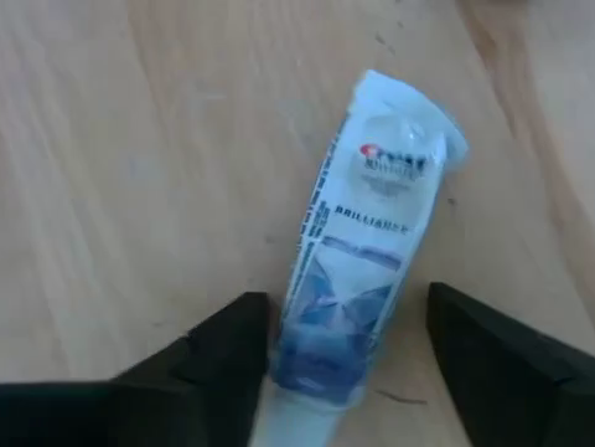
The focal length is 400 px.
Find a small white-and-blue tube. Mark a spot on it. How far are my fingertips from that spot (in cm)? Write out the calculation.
Where the fingertips would meet: pixel (346, 298), depth ≈ 11.0 cm
Small white-and-blue tube: pixel (363, 235), depth ≈ 8.8 cm
Forward = object depth - fingertip depth = 8.8 - 11.0 = -2.2 cm
Right of the fingertips ≈ 0.2 cm
Down from the fingertips ≈ -1.7 cm
Distance = √(forward² + right² + down²) = √((-2.2)² + 0.2² + (-1.7)²) = 2.8 cm
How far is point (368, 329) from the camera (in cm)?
8.4
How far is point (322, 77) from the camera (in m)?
0.11
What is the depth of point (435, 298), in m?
0.10
